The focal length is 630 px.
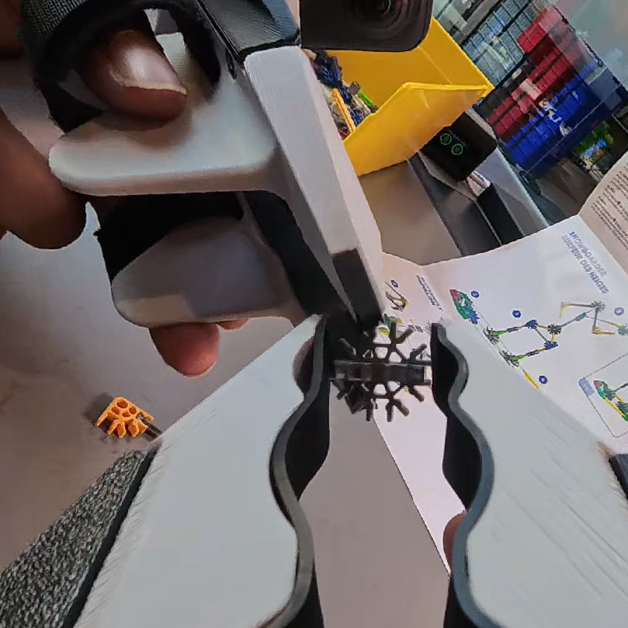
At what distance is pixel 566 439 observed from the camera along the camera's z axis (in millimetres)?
92

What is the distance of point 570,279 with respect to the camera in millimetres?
477

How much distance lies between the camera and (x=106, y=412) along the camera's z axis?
21.4 centimetres

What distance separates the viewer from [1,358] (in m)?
0.21

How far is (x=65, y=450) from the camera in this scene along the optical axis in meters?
0.20

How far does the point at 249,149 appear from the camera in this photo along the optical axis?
0.14 m

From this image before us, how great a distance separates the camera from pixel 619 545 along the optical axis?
0.239 feet
